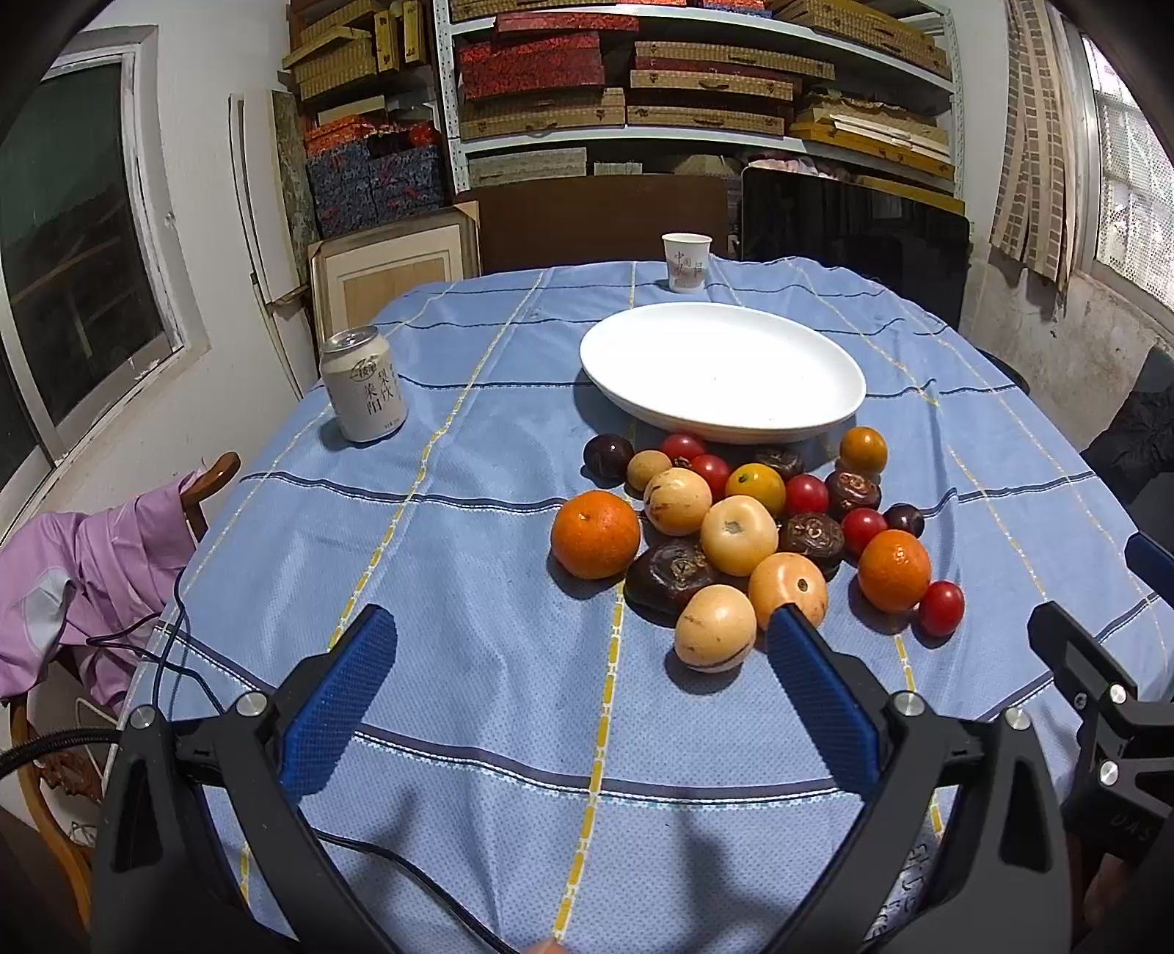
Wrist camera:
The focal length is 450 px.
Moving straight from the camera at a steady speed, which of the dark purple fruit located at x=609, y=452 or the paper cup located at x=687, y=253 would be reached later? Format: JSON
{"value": "the paper cup"}
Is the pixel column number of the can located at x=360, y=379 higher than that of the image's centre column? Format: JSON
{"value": "no"}
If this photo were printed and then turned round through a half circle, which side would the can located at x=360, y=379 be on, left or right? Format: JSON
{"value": "right"}
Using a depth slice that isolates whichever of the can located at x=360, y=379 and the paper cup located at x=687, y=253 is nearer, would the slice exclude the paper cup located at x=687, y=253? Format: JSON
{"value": "yes"}
